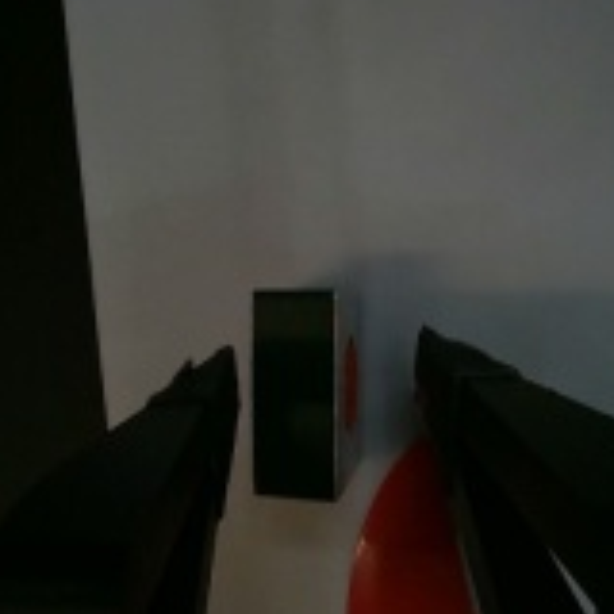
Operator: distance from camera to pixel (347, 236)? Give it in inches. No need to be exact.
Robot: 7 inches
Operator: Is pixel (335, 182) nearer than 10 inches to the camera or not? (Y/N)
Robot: Y
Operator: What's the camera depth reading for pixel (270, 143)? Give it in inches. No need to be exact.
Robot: 7 inches
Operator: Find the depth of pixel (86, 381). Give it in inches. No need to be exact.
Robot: 8 inches
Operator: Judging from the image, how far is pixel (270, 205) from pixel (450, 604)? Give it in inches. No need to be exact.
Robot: 4 inches
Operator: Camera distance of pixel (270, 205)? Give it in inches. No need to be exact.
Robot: 7 inches
